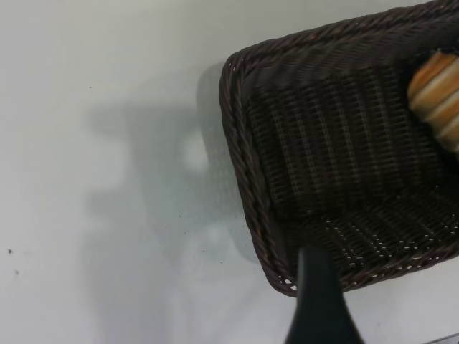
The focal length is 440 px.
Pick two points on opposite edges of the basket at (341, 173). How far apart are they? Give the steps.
Physical size ≈ 20.1 cm
Opposite edges: (331, 24), (391, 277)
Apparent size = sqrt((391 - 331)^2 + (277 - 24)^2) = 260 px
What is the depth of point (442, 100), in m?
0.402
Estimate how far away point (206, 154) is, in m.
0.430
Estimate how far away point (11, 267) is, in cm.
40.6
